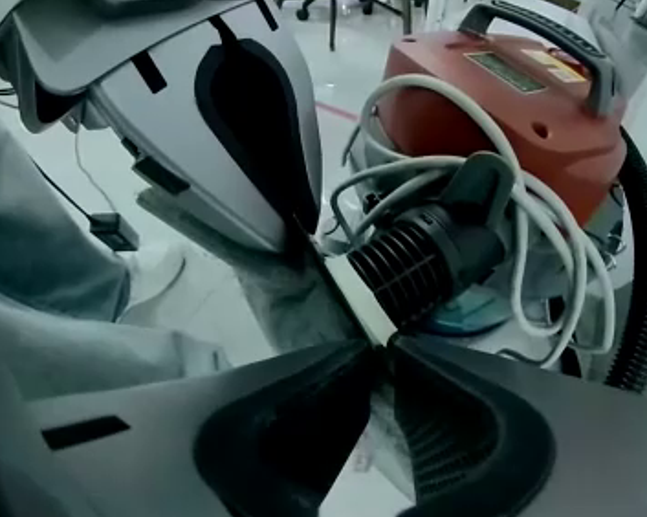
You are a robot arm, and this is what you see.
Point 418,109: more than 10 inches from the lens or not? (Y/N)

N

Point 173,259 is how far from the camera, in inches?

It's 24.9 inches away.

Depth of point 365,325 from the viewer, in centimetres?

Somewhere near 12.8 centimetres.

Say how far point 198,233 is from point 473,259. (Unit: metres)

Approximately 0.138 metres.

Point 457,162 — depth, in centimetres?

Estimated at 12.9 centimetres.

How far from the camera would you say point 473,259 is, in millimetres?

Looks like 139 millimetres.

